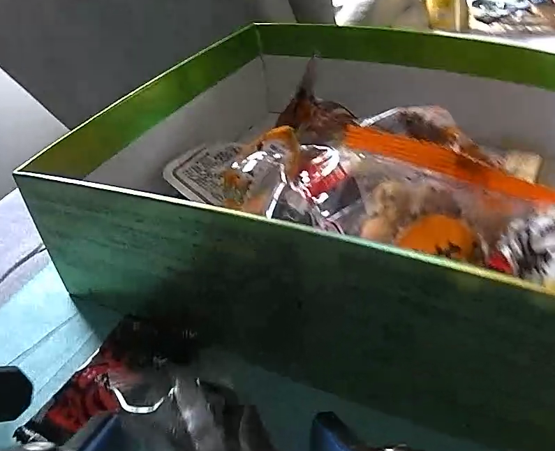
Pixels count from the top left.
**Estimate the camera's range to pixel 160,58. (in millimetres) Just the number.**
701

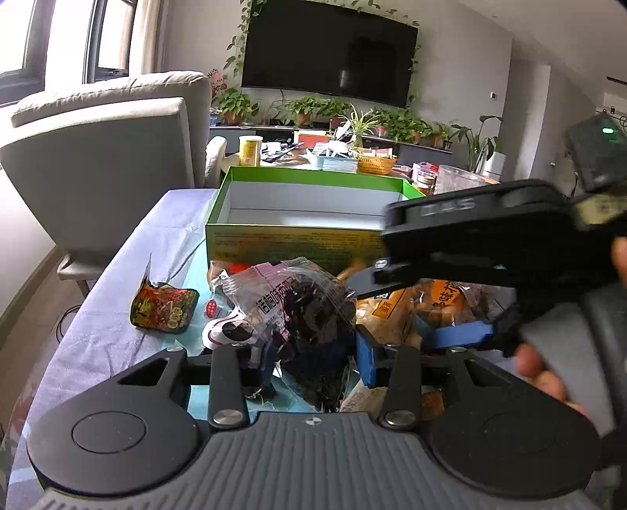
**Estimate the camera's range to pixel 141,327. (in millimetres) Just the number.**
209

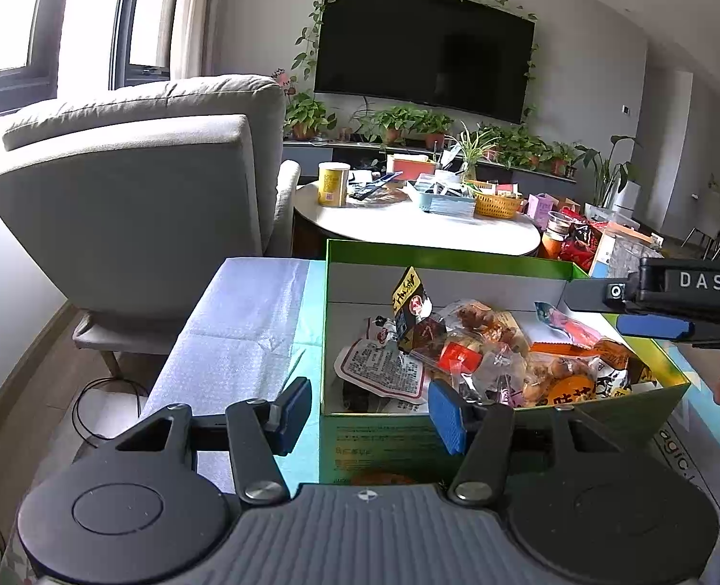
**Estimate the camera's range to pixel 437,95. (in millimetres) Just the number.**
2287

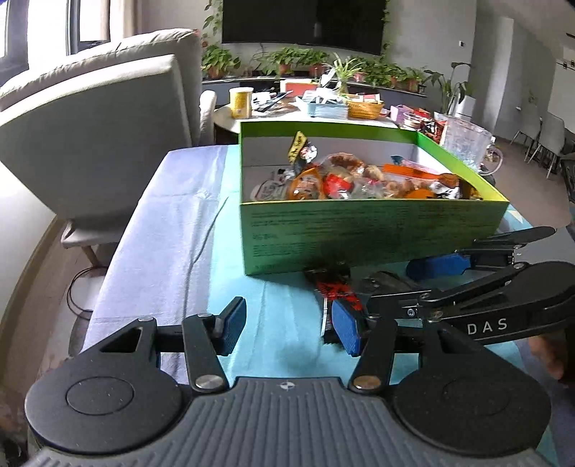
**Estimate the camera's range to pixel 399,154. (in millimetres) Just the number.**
385

